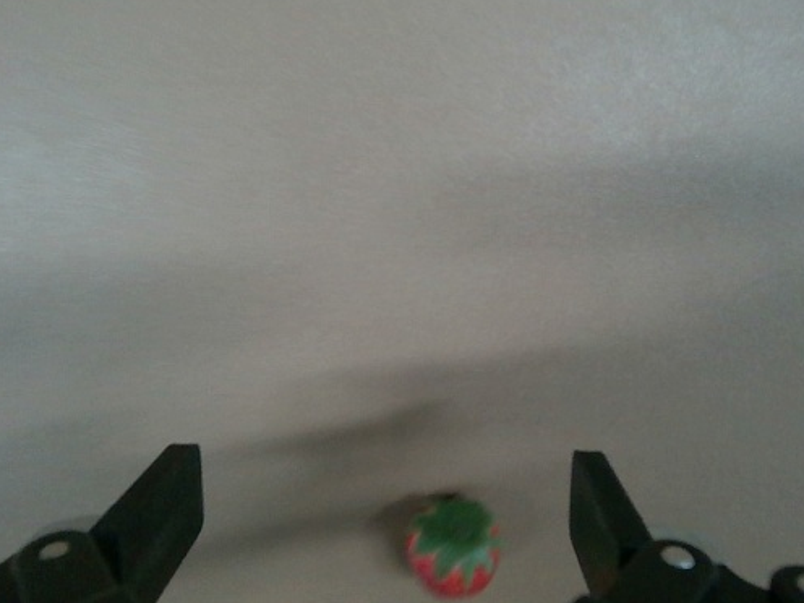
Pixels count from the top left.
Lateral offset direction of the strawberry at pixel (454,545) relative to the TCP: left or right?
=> Right
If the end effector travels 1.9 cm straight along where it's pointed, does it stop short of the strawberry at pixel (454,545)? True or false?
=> True
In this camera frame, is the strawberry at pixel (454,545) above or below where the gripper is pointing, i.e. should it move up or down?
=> Down
